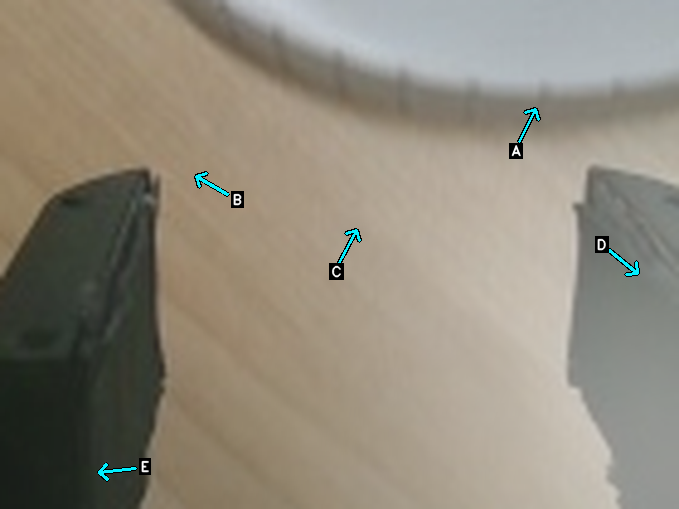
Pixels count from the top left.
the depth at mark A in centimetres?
Mark A sits about 15.9 cm away.
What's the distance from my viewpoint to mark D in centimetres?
The camera is 8.9 cm from mark D.
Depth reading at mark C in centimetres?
I'd estimate 16.4 cm.
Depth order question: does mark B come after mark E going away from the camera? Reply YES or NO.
YES
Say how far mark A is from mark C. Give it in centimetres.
3.3 cm
